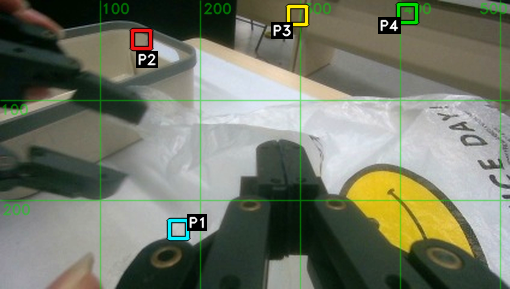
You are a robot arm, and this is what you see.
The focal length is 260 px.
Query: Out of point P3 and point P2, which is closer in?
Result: Point P2
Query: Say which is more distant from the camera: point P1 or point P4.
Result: Point P4
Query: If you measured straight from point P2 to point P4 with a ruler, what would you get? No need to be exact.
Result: 133 cm
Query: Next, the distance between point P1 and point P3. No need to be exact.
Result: 163 cm
